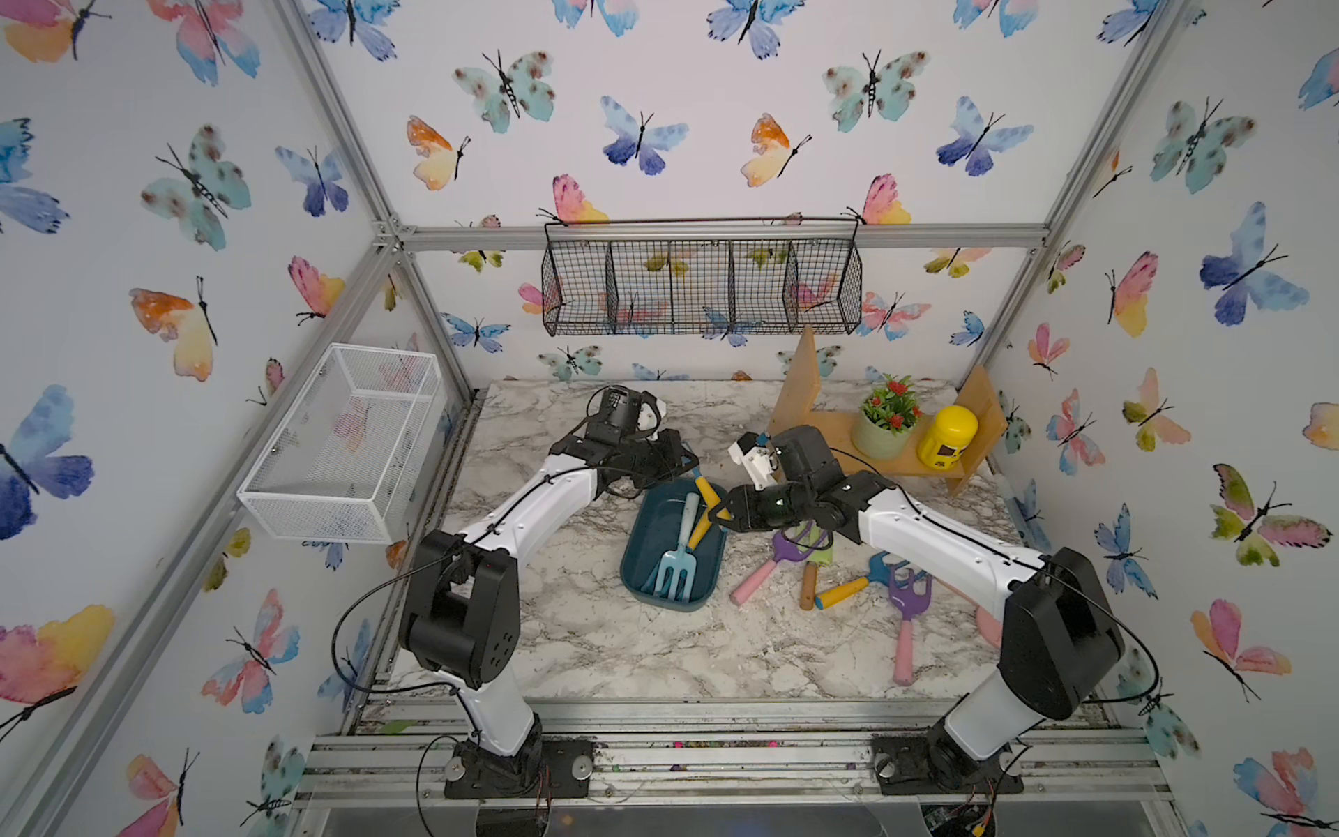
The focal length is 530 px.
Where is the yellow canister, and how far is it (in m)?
(952, 428), 0.921 m
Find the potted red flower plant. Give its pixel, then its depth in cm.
(894, 394), 90.1 cm
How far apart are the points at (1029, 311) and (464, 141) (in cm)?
109.0
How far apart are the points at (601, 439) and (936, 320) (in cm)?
81.2
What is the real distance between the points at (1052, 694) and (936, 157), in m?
0.820
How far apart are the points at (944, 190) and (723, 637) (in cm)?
85.2
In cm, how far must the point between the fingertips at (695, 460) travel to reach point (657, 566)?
21.1
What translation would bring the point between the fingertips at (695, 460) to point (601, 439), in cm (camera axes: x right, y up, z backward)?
-12.9, 3.4, 17.2
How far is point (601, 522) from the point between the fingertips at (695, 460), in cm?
25.7
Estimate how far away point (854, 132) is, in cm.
85.0
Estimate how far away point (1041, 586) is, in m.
0.488
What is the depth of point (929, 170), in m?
0.896
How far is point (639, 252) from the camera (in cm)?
95.4
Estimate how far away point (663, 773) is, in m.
0.755
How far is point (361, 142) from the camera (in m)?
0.842
